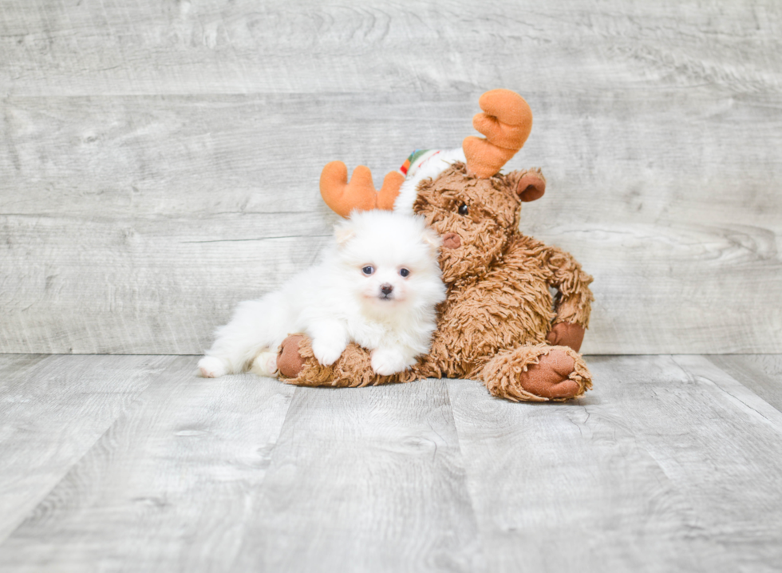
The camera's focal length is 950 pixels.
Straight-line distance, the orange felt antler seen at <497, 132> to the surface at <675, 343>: 374 millimeters.
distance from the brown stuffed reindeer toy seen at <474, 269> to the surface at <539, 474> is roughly 282 millimeters
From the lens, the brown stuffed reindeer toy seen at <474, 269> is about 1013 millimeters away.
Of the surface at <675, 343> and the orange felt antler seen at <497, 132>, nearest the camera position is the orange felt antler seen at <497, 132>.
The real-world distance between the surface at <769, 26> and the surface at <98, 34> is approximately 785 millimeters.
